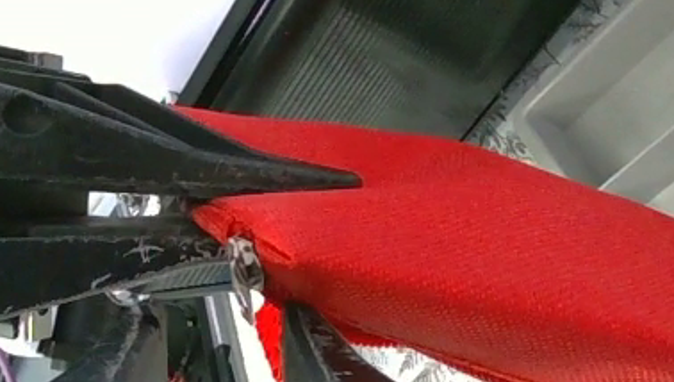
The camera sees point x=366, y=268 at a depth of 152 mm.
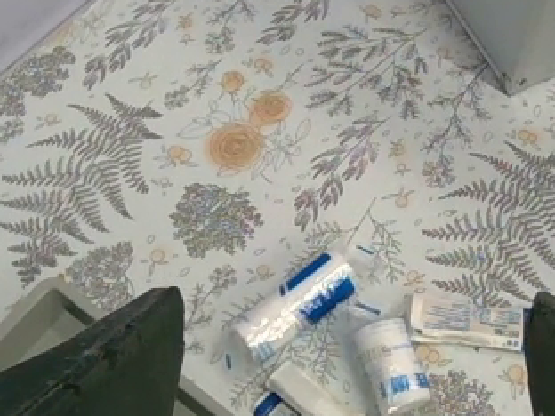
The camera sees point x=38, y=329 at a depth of 502 mm.
